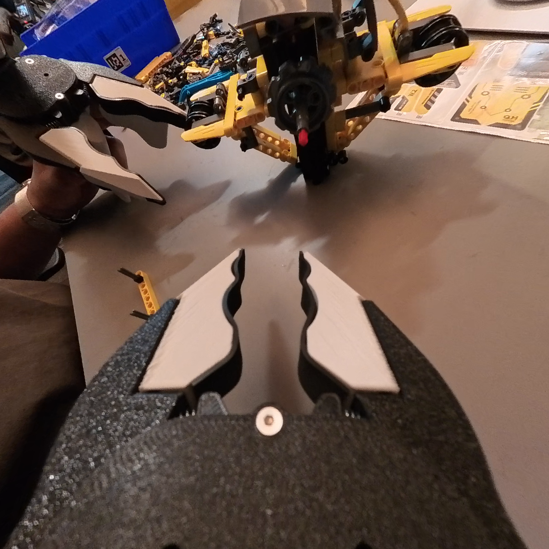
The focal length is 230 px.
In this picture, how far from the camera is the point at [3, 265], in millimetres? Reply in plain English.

From the lens, the point at [3, 265] is about 287 millimetres away.

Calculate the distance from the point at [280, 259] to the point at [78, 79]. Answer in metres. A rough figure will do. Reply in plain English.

From the point at [280, 259] to the point at [78, 79] it is 0.24 metres.

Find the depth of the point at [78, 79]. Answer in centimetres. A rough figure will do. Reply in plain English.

The point at [78, 79] has a depth from the camera of 21 centimetres.

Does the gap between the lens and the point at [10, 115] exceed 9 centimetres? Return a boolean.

True

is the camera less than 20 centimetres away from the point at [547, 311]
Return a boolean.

True

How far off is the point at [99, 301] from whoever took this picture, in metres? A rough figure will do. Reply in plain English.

The range from the camera to the point at [99, 301] is 0.23 metres.

